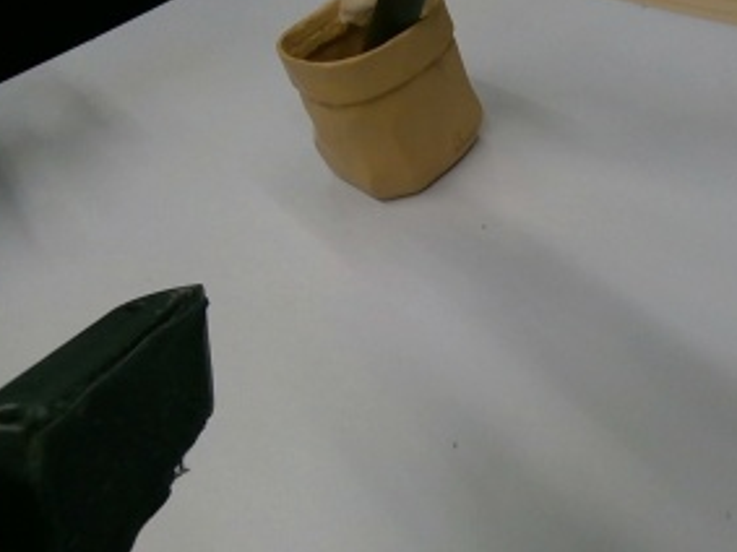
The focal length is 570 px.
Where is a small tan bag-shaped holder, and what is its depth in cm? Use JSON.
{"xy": [389, 97], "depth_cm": 23.8}
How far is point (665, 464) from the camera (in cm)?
17.4
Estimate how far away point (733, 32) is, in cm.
31.5
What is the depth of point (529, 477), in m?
0.18
